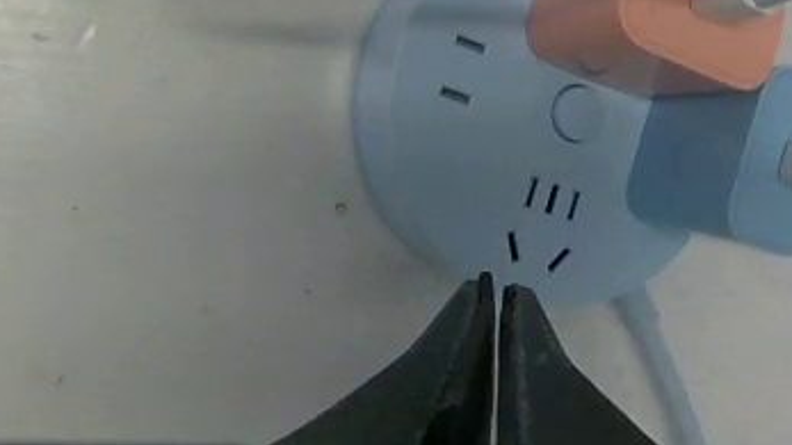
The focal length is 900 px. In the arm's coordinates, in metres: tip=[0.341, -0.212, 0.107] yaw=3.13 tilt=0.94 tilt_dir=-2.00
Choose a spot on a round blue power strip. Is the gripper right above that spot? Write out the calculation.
Round blue power strip: at (494, 156)
Where the gripper would land: (335, 248)
Error right in the picture ≈ 0.031 m
Error up in the picture ≈ 0.023 m
Picture right, in the arm's axes = (cos(yaw), sin(yaw)) = (cos(3.13), sin(3.13)) = (-1.000, 0.012)
Picture up, in the arm's axes = (-sin(yaw), cos(yaw)) = (-0.012, -1.000)
Move = error right × picture right + error up × picture up = 0.031 × (-1.000, 0.012) + 0.023 × (-0.012, -1.000) = (-0.031, -0.023) m
New position = tip + move = (0.341, -0.212) + (-0.031, -0.023) = (0.310, -0.235) m
Length of the move = √((-0.031)² + (-0.023)²) = 0.039 m
Lined up (within 0.02 m)? 0.039 ≥ 0.02, so no
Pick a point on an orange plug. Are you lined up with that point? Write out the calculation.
Orange plug: at (615, 19)
Where the gripper would land: (335, 248)
Error right in the picture ≈ 0.037 m
Error up in the picture ≈ 0.052 m
Picture right, in the arm's axes = (cos(yaw), sin(yaw)) = (cos(3.13), sin(3.13)) = (-1.000, 0.012)
Picture up, in the arm's axes = (-sin(yaw), cos(yaw)) = (-0.012, -1.000)
Move = error right × picture right + error up × picture up = 0.037 × (-1.000, 0.012) + 0.052 × (-0.012, -1.000) = (-0.038, -0.052) m
New position = tip + move = (0.341, -0.212) + (-0.038, -0.052) = (0.303, -0.264) m
Length of the move = √((-0.038)² + (-0.052)²) = 0.064 m
Lined up (within 0.02 m)? 0.064 ≥ 0.02, so no
